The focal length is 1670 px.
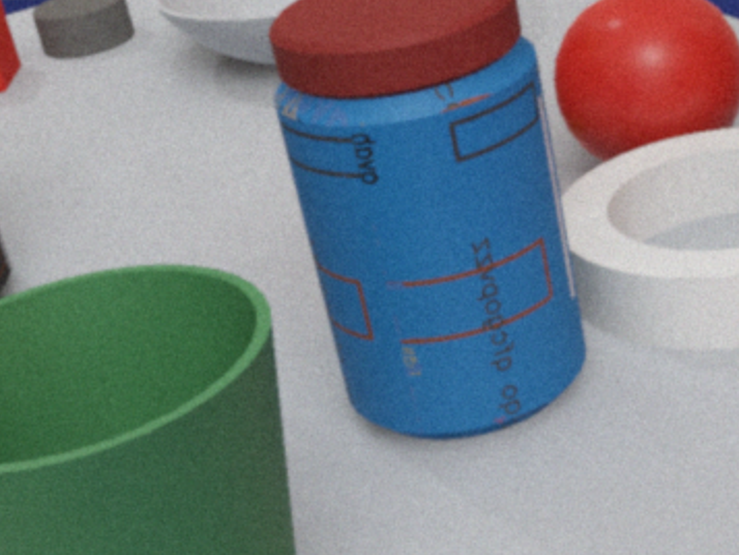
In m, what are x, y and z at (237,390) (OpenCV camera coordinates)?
(-0.026, 0.022, 0.336)

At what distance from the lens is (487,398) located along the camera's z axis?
456 mm

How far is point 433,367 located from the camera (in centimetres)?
45.2

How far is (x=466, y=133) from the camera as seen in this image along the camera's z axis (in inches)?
16.73

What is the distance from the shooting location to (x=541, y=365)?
0.459 metres

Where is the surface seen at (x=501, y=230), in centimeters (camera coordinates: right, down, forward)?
(3.5, -1.2, 43.9)

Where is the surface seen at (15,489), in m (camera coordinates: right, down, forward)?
(-0.066, 0.040, 0.322)

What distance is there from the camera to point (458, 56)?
1.379 ft

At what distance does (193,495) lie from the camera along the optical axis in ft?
1.098

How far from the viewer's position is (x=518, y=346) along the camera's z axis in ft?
1.487

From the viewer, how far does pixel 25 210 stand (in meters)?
0.695

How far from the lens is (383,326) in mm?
451
